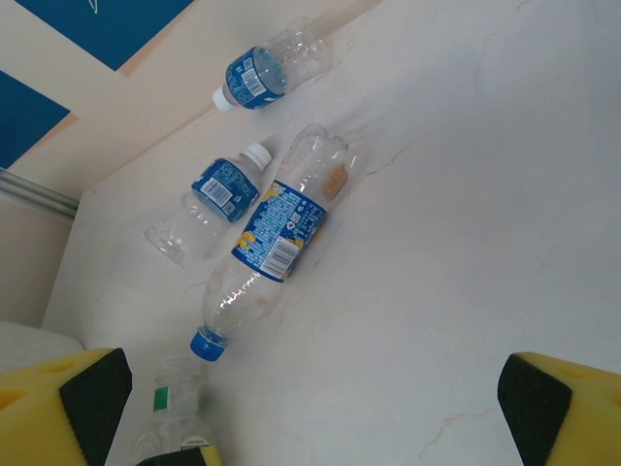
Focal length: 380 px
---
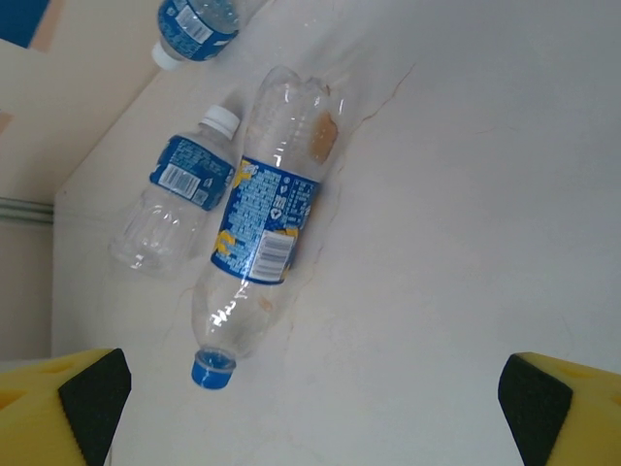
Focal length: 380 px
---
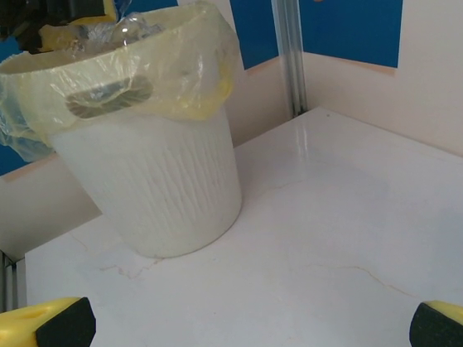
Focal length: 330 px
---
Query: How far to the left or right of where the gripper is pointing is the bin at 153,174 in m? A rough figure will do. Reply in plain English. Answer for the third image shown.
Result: Roughly 0.11 m left for the bin at 153,174.
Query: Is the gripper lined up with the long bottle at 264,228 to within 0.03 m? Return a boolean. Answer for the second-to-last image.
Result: False
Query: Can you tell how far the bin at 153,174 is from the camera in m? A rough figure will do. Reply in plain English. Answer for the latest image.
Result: Roughly 0.38 m from the viewpoint.
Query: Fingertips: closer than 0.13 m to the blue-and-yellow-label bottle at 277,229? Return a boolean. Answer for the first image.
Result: False
